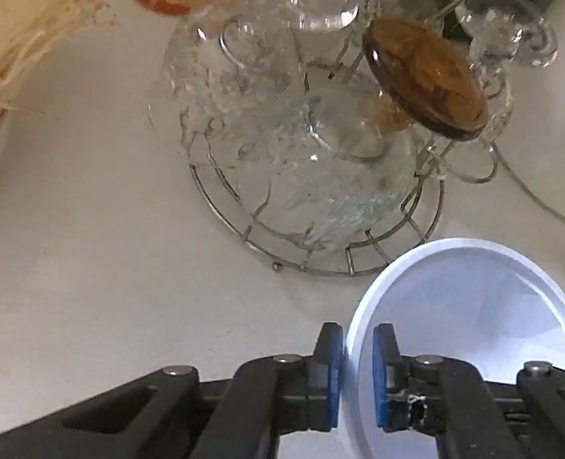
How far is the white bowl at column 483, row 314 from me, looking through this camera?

It's about 0.191 meters away.

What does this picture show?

A black gripper has its jaws around the rim of a white, rounded container on a pale surface, near clear glass items in a wire rack.

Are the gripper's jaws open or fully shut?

The jaws are slightly open, with one on each side of a rim.

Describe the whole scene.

Seen from above, a black two-jawed gripper reaches in from the bottom of the view, with the rim of a white container between its jaws. Beyond it, a round metal wire rack holds clear glass items, with a brown oval lid or stopper near the top. The pale surface is mostly bare on the left, apart from some straw-like material in the upper left corner.

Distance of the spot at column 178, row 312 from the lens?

Estimated at 0.246 meters.

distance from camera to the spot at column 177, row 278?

Depth: 0.254 meters.

